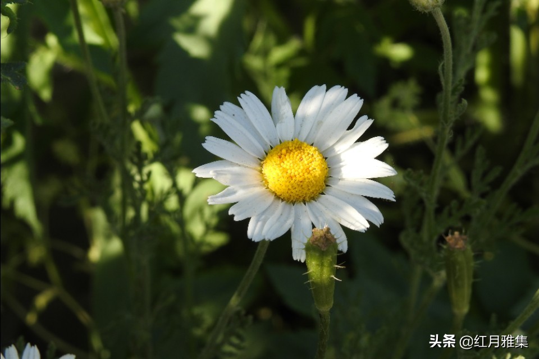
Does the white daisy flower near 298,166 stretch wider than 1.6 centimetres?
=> Yes.
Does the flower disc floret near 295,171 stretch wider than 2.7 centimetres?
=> No.
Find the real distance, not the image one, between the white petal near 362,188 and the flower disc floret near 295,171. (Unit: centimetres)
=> I get 1.3 centimetres.
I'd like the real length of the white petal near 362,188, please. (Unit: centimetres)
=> Roughly 1.2 centimetres at its longest.
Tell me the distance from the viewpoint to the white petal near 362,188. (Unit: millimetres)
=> About 185 millimetres.
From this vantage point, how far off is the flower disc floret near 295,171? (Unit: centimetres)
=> Depth: 18.7 centimetres.
